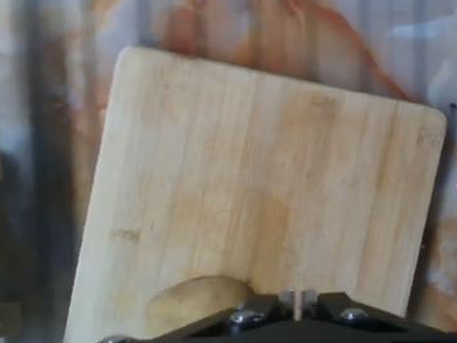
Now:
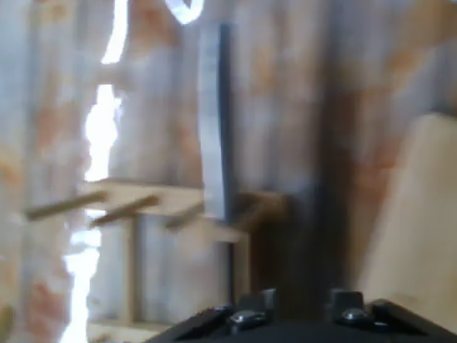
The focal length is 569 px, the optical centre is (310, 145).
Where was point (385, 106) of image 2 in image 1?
[90, 47]
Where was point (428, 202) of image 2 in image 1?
[137, 133]
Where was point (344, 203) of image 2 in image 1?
[63, 150]
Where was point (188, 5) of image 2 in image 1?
out of view
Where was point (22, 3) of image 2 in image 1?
out of view
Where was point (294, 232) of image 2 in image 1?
[17, 187]
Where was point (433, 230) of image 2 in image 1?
[146, 159]
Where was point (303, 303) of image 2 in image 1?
[36, 258]
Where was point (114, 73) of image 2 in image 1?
out of view
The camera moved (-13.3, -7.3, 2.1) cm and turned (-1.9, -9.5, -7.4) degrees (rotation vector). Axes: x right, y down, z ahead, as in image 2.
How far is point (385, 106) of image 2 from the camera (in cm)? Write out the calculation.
Same point in image 1: (90, 47)
Lens distortion: small
Without the rotation = (90, 47) rotated by (1.9, 9.5, 7.4) degrees = (206, 12)
Parallax in x = 206 - 385 = -179 px
Pixels from centre = 206 - 310 = -104 px
Depth = (focal length · move right - pixels from centre · move ahead) / parallax = (569 · (-13.3) - (-104) · 2.1) / (-179) = (-7567.7 - (-218.4)) / (-179) = -7349.3 / (-179) = 41.1 cm
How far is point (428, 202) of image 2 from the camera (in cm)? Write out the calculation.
Same point in image 1: (137, 133)
Lens distortion: small
Without the rotation = (137, 133) rotated by (1.9, 9.5, 7.4) degrees = (240, 99)
Parallax in x = 240 - 428 = -188 px
Pixels from centre = 240 - 310 = -70 px
Depth = (focal length · move right - pixels from centre · move ahead) / parallax = (569 · (-13.3) - (-70) · 2.1) / (-188) = (-7567.7 - (-147)) / (-188) = -7420.7 / (-188) = 39.5 cm
